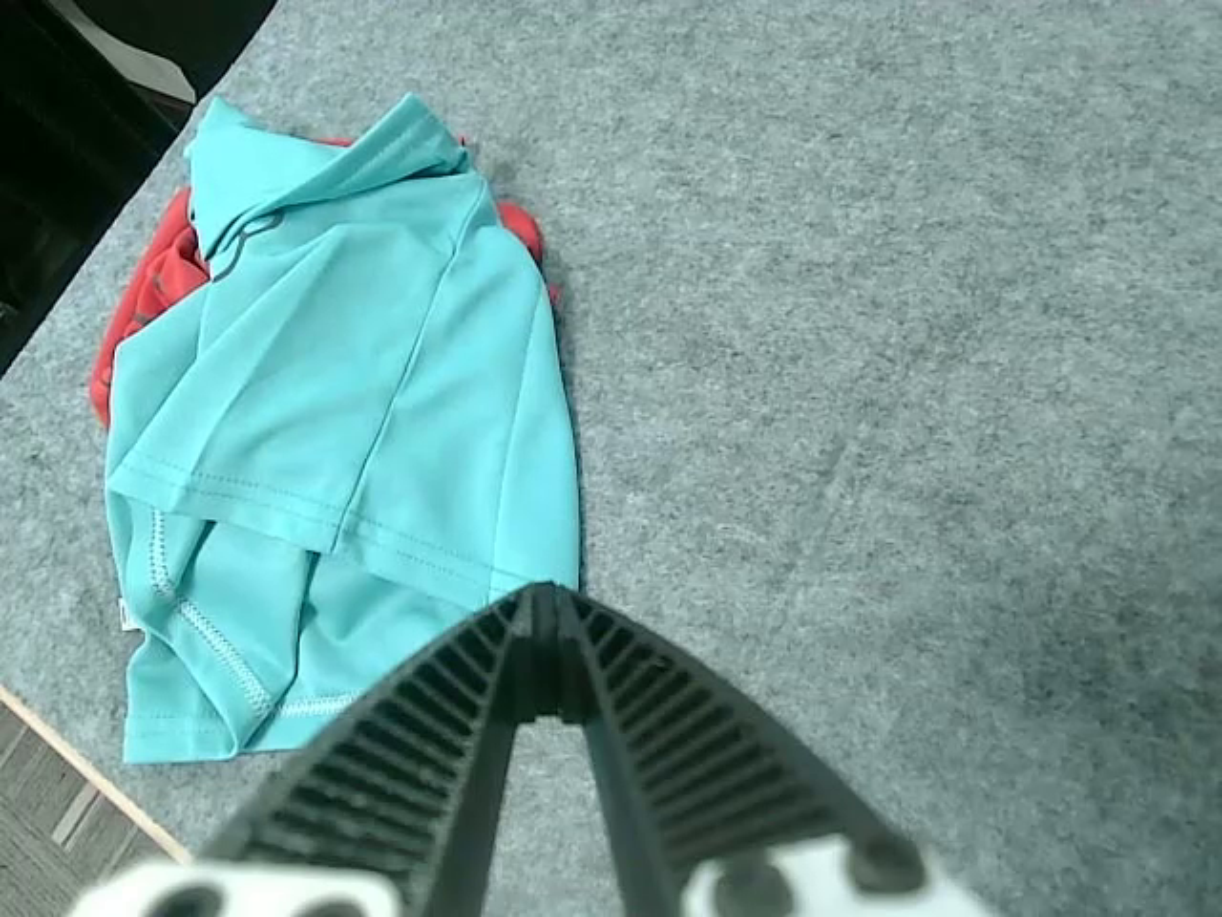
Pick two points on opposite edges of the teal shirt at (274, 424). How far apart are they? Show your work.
Physical size ≈ 17.2 cm
Opposite edges: (106, 440), (566, 398)
Size in pixels = √((566 - 106)² + (440 - 398)²) = 462 px
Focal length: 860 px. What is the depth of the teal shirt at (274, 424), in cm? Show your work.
Distance from the camera = focal length × physical size / size in pixels = 860 × 17.2 / 462 = 32.0 cm
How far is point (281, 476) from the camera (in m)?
0.319
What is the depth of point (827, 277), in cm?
32.9
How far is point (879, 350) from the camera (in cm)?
31.5
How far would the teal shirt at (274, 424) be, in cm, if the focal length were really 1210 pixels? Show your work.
Distance from the camera = focal length × physical size / size in pixels = 1210 × 17.2 / 462 = 45.0 cm
